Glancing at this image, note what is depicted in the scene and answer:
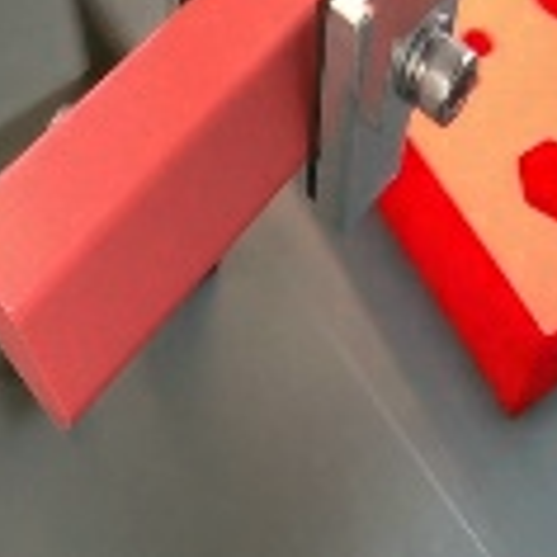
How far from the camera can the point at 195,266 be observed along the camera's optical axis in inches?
5.19

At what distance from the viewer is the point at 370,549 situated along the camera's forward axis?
290 mm

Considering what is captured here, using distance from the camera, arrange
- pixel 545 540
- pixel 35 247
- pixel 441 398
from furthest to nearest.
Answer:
pixel 441 398, pixel 545 540, pixel 35 247

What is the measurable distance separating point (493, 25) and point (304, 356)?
149 millimetres

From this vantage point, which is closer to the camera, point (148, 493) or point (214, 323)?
point (148, 493)

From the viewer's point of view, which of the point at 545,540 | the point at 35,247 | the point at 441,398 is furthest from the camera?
the point at 441,398

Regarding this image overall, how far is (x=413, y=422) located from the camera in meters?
0.314

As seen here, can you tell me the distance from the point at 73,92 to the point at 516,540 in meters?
0.269

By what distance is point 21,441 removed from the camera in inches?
12.02

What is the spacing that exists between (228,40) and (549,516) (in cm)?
23.0

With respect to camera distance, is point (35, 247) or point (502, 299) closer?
point (35, 247)

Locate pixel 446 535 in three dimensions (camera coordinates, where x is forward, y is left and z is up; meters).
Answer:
(0.294, -0.065, -0.076)

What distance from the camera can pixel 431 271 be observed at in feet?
1.105

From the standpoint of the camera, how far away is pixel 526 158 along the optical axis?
0.318 metres

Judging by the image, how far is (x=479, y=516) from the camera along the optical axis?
0.975ft

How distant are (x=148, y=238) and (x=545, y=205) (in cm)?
24.3

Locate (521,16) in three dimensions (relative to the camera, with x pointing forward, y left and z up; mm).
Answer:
(354, -116, 94)

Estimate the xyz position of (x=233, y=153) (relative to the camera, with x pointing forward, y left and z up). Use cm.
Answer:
(12.8, 0.8, 1.6)

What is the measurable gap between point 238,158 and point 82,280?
0.109 ft

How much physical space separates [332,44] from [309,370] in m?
0.213

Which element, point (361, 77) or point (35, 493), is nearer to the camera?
point (361, 77)

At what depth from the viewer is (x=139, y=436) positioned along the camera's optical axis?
1.009ft

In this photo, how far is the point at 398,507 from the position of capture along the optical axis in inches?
11.72
